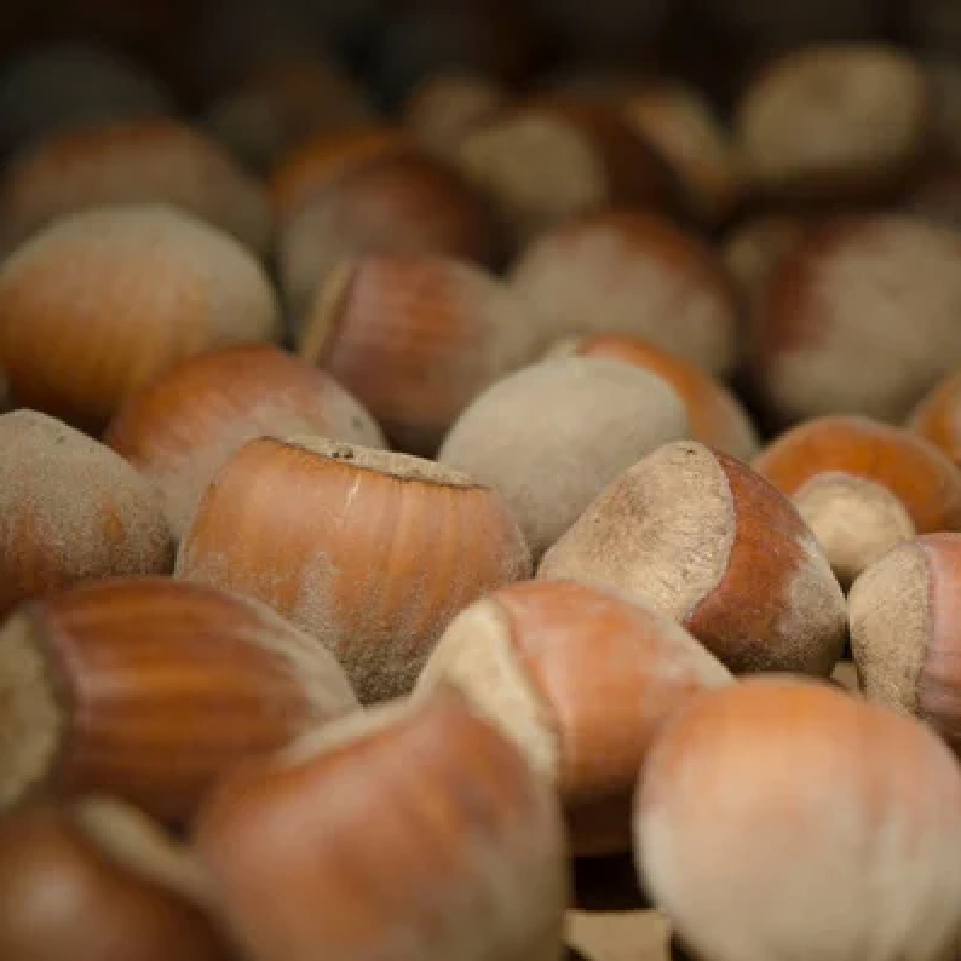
**Question:** Which one's further back, pixel 734,783 or the hazelnut at pixel 354,548?
**Answer:** hazelnut at pixel 354,548

**Question:** Estimate the camera's range to pixel 66,734. (Unit: centimetres) Digits only.
**Answer:** 13.0

**Question:** Can you tell how far pixel 620,795 is from the camera? (Unit: centimetres) Digits only.
**Answer:** 13.8

**Question:** Does the gap between the lens and pixel 608,531 exceed 30 cm?
**Answer:** Nope

**Question:** What is the distance between pixel 608,531 and pixel 66,734, measured point to point? (Unit: centimetres) Digits only.
**Answer:** 3.8

